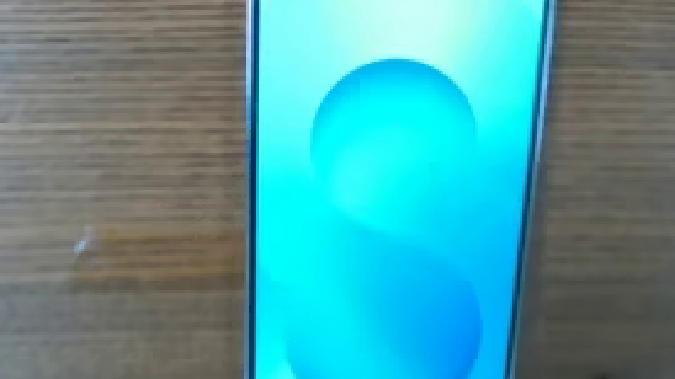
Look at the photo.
Input: Give me the range from the camera to the phone located at (395, 212). Use centimeters.
Output: In camera coordinates, the phone located at (395, 212) has a depth of 19.7 cm.
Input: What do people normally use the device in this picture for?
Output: Calls, messages and apps
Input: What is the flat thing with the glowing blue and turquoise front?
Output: It is a smartphone with its screen lit up.
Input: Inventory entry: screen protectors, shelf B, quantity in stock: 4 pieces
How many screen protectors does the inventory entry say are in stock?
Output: The entry says 4 pieces are in stock.
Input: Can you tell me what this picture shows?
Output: A smartphone with a bright blue-green wallpaper lies face up on a brown wood-grain surface.
Input: At what distance from the camera does the spot at (80, 143) appear? Use centimeters.
Output: The photo places the spot at (80, 143) at a depth of 20.0 cm.
